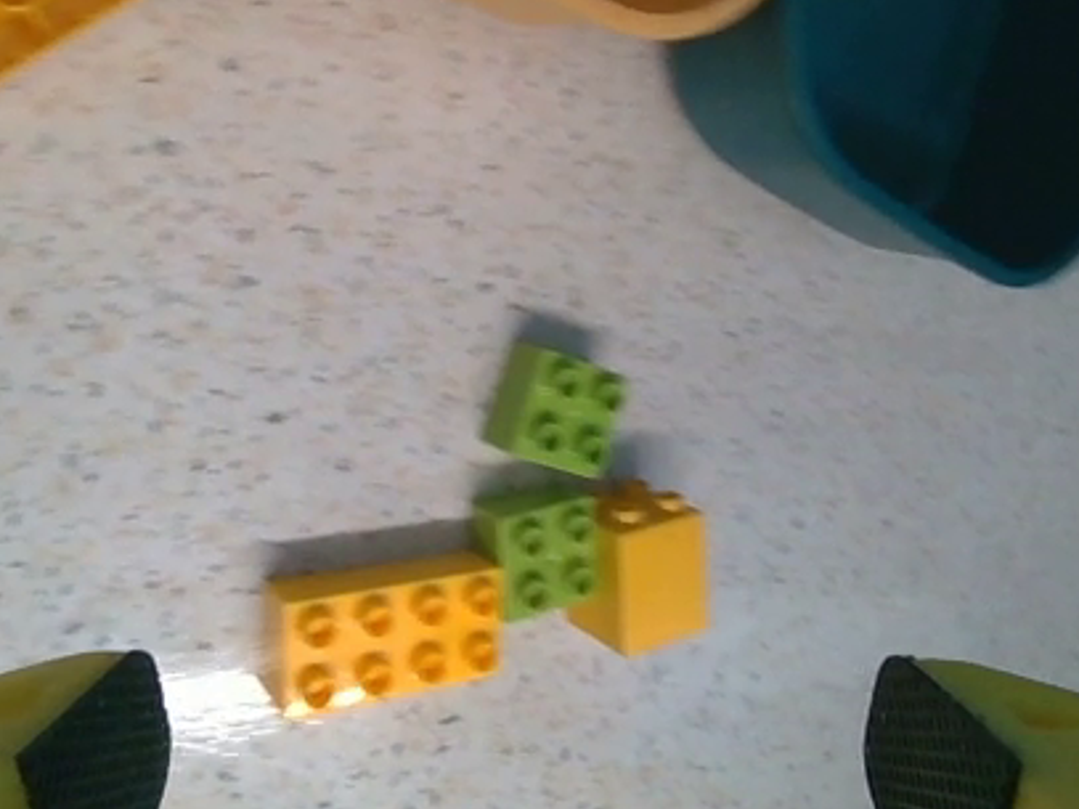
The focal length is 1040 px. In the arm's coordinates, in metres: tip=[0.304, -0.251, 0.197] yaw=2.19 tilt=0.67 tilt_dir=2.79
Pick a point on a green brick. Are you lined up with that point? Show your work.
Green brick: pixel (560, 404)
Where the gripper would land, going straight down: (106, 397)
Offset right in the picture ≈ 0.119 m
Offset up in the picture ≈ -0.010 m
Picture right, in the arm's axes = (cos(yaw), sin(yaw)) = (cos(2.19), sin(2.19)) = (-0.580, 0.814)
Picture up, in the arm's axes = (-sin(yaw), cos(yaw)) = (-0.814, -0.580)
Move = offset right * picture right + offset up * picture up = 0.119 * (-0.580, 0.814) + (-0.010) * (-0.814, -0.580) = (-0.061, 0.103) m
Target = tip + move = (0.304, -0.251) + (-0.061, 0.103) = (0.243, -0.148) m
Distance to move = sqrt((-0.061)^2 + 0.103^2) = 0.120 m
Lined up (within 0.02 m)? 0.120 >= 0.02, so no
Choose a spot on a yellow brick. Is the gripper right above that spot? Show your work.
Yellow brick: pixel (393, 629)
Where the gripper would land, going straight down: (106, 397)
Offset right in the picture ≈ 0.066 m
Offset up in the picture ≈ -0.066 m
Picture right, in the arm's axes = (cos(yaw), sin(yaw)) = (cos(2.19), sin(2.19)) = (-0.580, 0.814)
Picture up, in the arm's axes = (-sin(yaw), cos(yaw)) = (-0.814, -0.580)
Move = offset right * picture right + offset up * picture up = 0.066 * (-0.580, 0.814) + (-0.066) * (-0.814, -0.580) = (0.015, 0.092) m
Target = tip + move = (0.304, -0.251) + (0.015, 0.092) = (0.319, -0.159) m
Distance to move = sqrt(0.015^2 + 0.092^2) = 0.093 m
Lined up (within 0.02 m)? 0.093 >= 0.02, so no
